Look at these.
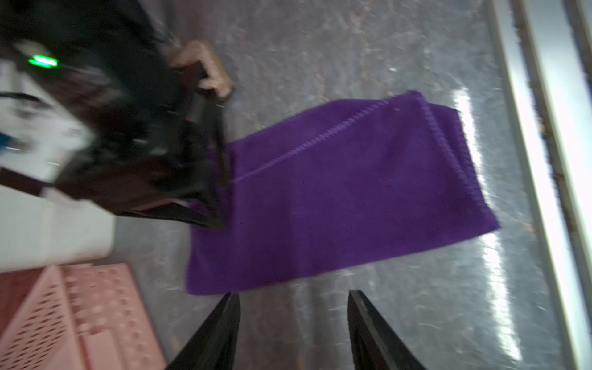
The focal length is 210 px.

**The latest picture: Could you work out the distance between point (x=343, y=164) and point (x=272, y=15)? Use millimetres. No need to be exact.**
roughly 212 millimetres

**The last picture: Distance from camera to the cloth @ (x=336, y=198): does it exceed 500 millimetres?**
nope

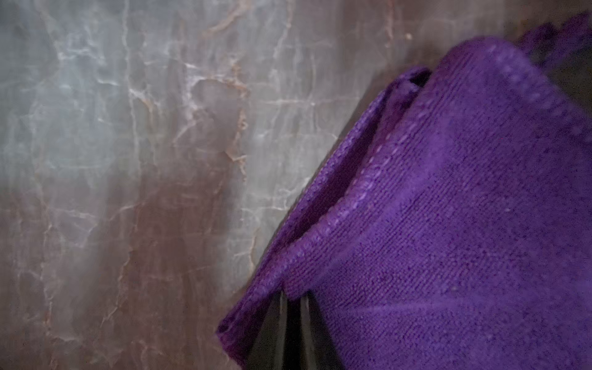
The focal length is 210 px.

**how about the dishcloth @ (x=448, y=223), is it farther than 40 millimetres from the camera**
yep

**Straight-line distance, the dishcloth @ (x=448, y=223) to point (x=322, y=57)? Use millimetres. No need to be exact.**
roughly 83 millimetres

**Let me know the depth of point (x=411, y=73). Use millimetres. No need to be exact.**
roughly 82 millimetres

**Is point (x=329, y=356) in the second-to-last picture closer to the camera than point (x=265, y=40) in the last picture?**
nope

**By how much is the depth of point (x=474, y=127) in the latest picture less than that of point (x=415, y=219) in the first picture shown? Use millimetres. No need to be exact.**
97 millimetres

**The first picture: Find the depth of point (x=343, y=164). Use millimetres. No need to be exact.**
roughly 205 millimetres

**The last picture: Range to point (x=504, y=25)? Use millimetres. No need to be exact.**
roughly 78 millimetres

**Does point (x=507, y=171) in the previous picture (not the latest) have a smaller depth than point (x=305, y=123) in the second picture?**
nope

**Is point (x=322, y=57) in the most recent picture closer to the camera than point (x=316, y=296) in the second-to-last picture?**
yep

